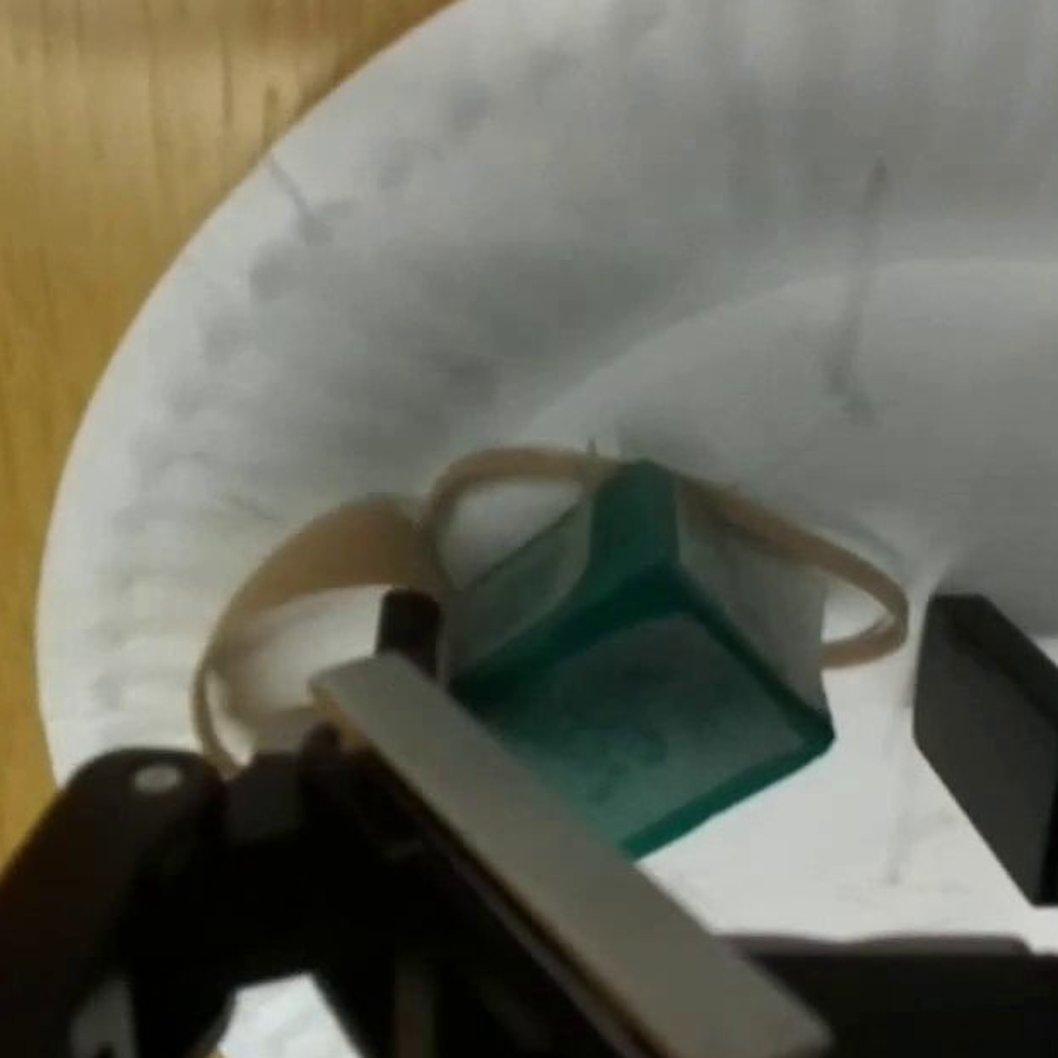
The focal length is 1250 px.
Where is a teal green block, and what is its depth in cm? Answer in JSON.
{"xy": [621, 681], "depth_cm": 13.4}
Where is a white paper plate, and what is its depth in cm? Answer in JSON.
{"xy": [947, 190], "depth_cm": 13.6}
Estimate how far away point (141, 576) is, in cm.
16.5
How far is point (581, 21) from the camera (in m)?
0.13
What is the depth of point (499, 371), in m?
0.15
